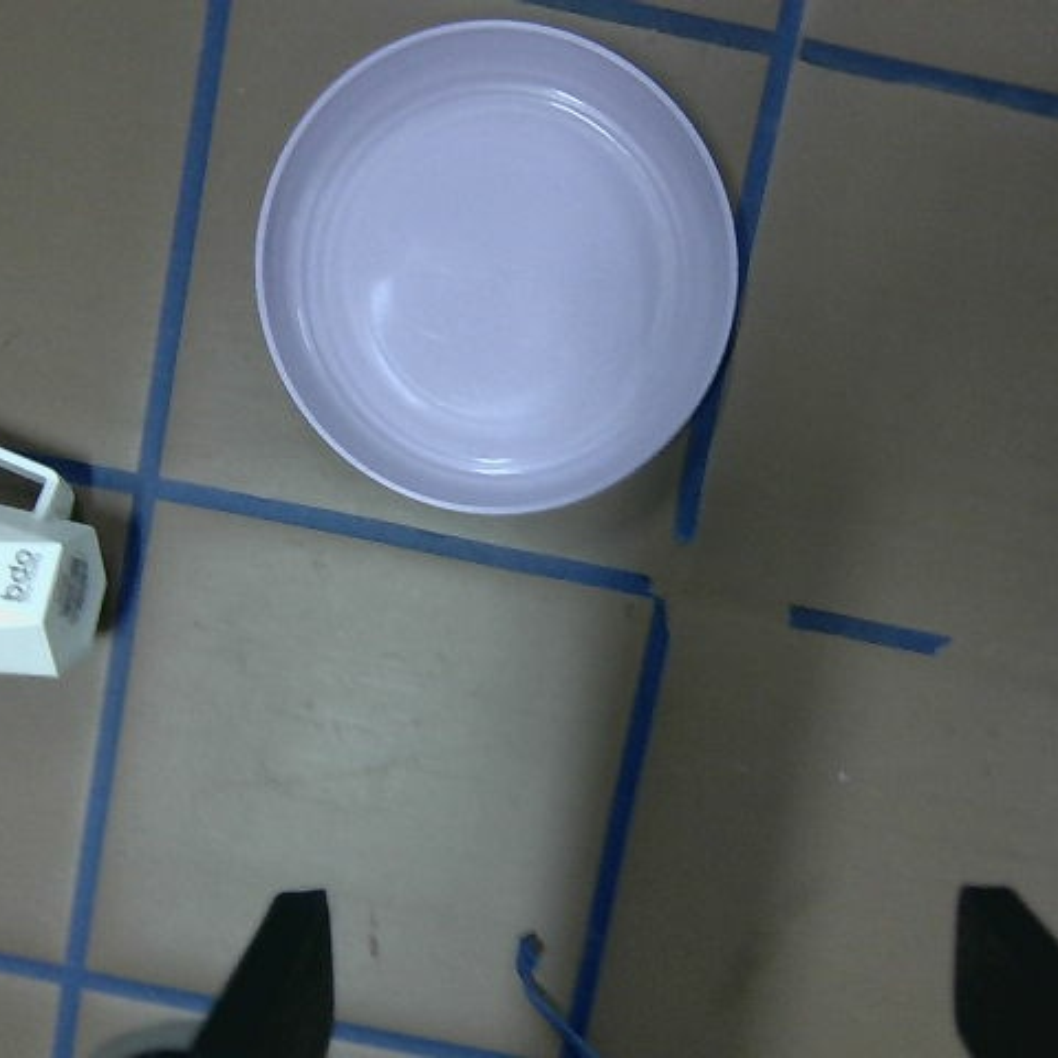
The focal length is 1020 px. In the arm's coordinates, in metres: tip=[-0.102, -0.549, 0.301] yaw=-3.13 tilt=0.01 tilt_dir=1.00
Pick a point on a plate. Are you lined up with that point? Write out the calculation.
Plate: at (499, 232)
Where the gripper would land: (602, 581)
Error right in the image ≈ -0.045 m
Error up in the image ≈ 0.154 m
Image right, in the arm's axes = (cos(yaw), sin(yaw)) = (cos(-3.13), sin(-3.13)) = (-1.000, -0.012)
Image up, in the arm's axes = (-sin(yaw), cos(yaw)) = (0.012, -1.000)
Move = error right × image right + error up × image up = -0.045 × (-1.000, -0.012) + 0.154 × (0.012, -1.000) = (0.047, -0.153) m
New position = tip + move = (-0.102, -0.549) + (0.047, -0.153) = (-0.055, -0.702) m
Length of the move = √(0.047² + (-0.153)²) = 0.160 m
Lined up (within 0.02 m)? 0.160 ≥ 0.02, so no
